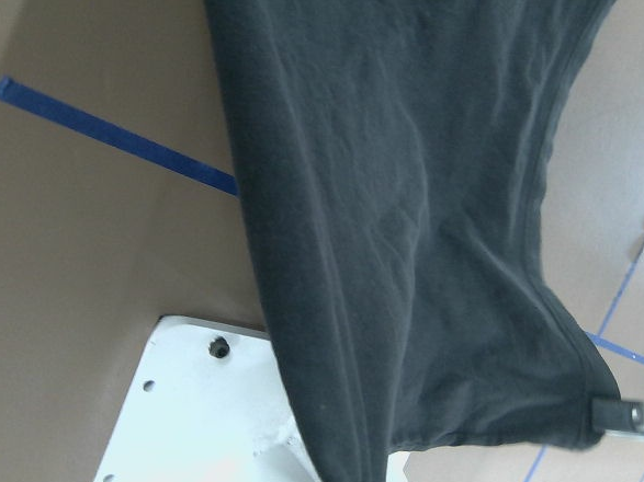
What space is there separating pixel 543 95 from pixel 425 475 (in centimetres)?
35.2

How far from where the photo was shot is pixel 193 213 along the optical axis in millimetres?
281

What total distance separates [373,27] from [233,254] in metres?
0.16

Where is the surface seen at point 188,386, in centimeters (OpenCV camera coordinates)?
(-7.9, 8.6, 30.1)

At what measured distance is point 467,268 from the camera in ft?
1.25

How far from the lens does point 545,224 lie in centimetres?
46.7

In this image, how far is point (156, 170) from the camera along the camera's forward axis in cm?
26.3

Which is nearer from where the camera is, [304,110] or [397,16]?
[304,110]

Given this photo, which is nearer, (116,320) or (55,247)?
(55,247)

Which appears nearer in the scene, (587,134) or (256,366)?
(256,366)

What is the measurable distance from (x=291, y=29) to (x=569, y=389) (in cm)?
37.3

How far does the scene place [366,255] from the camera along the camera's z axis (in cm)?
30.7

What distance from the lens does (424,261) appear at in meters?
0.36

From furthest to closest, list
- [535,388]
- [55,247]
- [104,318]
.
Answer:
[535,388]
[104,318]
[55,247]

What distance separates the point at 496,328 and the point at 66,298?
11.85 inches

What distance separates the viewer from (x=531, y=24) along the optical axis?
377 millimetres

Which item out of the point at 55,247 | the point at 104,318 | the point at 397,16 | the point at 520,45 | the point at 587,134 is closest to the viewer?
the point at 55,247

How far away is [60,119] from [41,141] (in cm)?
1.3

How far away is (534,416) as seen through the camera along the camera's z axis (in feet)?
1.41

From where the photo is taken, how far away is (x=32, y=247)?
0.24 m

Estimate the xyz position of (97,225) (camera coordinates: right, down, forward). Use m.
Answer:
(-0.112, -0.008, 0.254)

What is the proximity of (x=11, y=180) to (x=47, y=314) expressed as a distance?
0.229 feet

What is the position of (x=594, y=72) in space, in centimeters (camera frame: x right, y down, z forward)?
(23.6, -14.6, 44.2)
